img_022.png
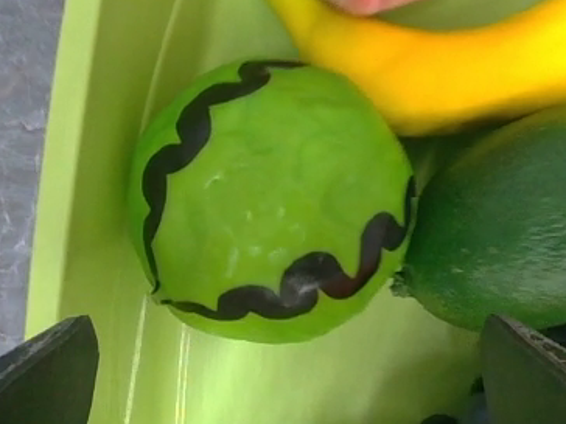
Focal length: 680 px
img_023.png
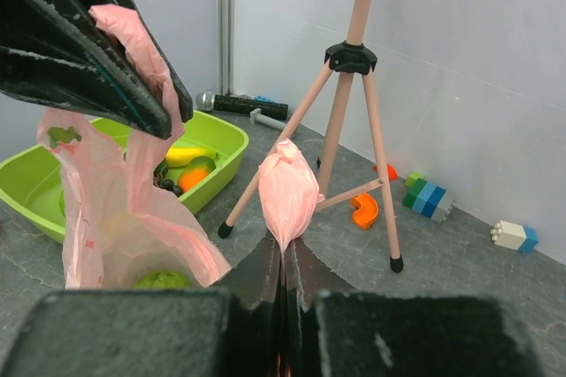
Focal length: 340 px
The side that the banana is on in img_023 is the left.
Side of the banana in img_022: right.
